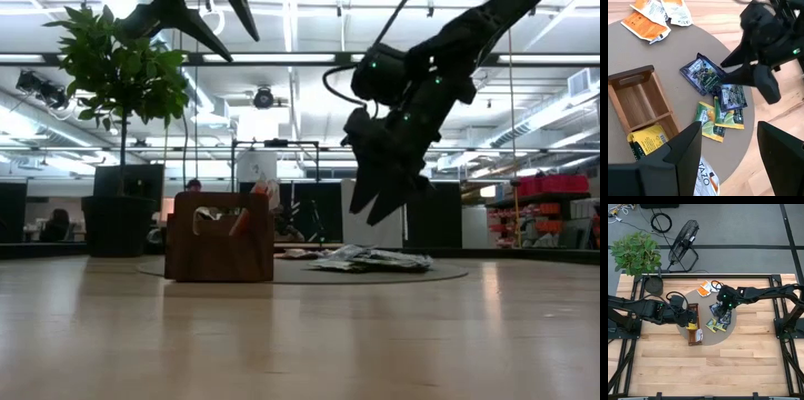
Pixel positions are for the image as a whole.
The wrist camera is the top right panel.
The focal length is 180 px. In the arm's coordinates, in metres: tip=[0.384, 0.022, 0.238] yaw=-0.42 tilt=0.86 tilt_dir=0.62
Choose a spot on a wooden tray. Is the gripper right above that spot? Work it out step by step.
Wooden tray: at (639, 111)
Going straight down, the gripper lands at: (650, 153)
Offset right in the picture ≈ -0.029 m
Offset up in the picture ≈ 0.069 m
Picture right, in the arm's axes = (cos(yaw), sin(yaw)) = (cos(-0.42), sin(-0.42)) = (0.913, -0.408)
Picture up, in the arm's axes = (-sin(yaw), cos(yaw)) = (0.408, 0.913)
Move = offset right × picture right + offset up × picture up = -0.029 × (0.913, -0.408) + 0.069 × (0.408, 0.913) = (0.002, 0.075) m
Goal = tip + move = (0.384, 0.022) + (0.002, 0.075) = (0.386, 0.097) m
Length of the move = √(0.002² + 0.075²) = 0.075 m
Lined up (within 0.02 m)? 0.075 ≥ 0.02, so no
